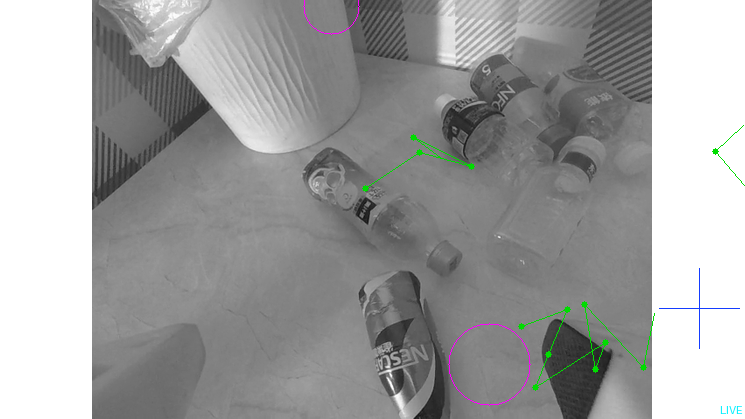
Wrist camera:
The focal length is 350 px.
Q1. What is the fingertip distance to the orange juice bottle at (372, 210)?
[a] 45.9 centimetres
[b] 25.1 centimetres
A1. b

